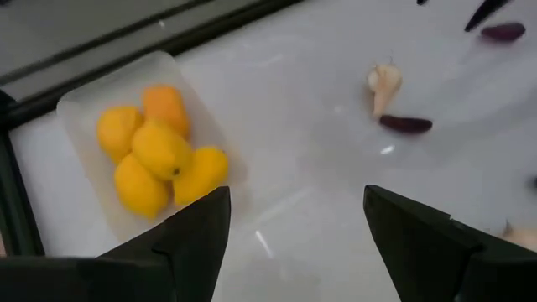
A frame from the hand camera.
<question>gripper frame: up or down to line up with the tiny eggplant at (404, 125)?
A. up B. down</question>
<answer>B.</answer>
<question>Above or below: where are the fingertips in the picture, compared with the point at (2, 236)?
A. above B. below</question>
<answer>A.</answer>
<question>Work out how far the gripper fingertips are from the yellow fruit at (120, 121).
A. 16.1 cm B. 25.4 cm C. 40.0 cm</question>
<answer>B.</answer>
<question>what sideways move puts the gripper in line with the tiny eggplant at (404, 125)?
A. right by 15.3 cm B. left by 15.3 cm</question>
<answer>A.</answer>
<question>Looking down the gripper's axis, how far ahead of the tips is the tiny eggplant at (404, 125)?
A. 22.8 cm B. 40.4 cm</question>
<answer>A.</answer>
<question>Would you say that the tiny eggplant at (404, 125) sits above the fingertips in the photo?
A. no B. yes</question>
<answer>B.</answer>
